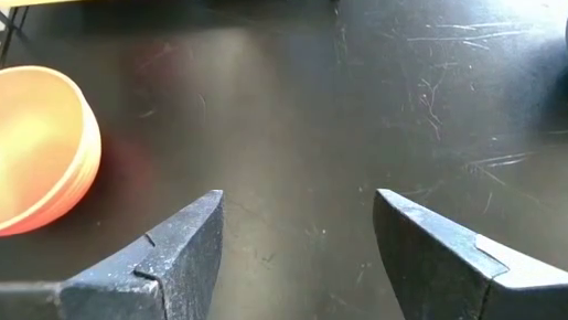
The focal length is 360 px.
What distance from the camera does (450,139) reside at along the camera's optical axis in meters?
0.33

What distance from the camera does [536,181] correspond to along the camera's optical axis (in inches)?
12.21

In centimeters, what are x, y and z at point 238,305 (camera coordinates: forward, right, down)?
(28.6, -3.6, 11.5)

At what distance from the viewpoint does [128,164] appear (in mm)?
344

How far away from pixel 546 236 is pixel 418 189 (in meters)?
0.10

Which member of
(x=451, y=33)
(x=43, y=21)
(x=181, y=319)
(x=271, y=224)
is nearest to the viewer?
(x=181, y=319)

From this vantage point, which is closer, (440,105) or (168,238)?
(168,238)

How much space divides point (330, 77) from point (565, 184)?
226mm

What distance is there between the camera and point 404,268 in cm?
8.8

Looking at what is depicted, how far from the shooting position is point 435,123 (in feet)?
1.11

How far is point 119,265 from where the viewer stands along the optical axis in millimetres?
62

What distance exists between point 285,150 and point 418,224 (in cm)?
25.9

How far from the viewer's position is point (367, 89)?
359 mm

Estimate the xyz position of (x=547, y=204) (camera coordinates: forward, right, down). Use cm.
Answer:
(30.1, 21.9, 3.7)

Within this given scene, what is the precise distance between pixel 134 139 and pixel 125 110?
0.04 m

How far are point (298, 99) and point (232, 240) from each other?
0.495 feet

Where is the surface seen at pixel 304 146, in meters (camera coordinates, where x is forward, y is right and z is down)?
(0.339, 0.019, -0.013)

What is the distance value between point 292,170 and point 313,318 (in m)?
0.12

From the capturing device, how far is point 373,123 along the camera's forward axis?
1.127ft

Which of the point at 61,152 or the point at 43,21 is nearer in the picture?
the point at 61,152

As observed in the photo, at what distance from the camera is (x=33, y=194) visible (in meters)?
0.33

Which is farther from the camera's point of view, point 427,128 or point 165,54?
point 165,54

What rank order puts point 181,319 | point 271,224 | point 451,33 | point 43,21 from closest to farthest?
point 181,319
point 271,224
point 451,33
point 43,21
